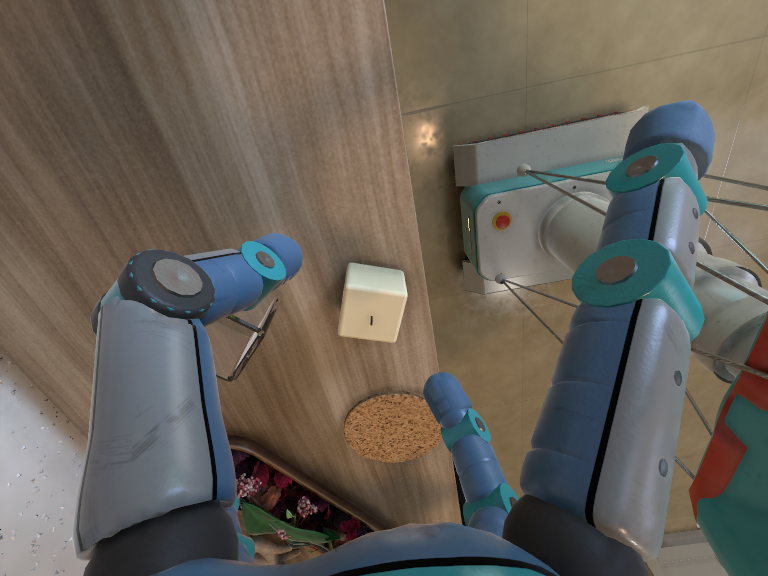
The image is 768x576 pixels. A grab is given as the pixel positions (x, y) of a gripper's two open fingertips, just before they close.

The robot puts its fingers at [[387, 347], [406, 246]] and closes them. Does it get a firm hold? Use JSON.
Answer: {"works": true}

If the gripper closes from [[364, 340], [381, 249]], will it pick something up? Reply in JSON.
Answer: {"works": true}

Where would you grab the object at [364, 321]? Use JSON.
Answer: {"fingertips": [[327, 292], [414, 304]]}

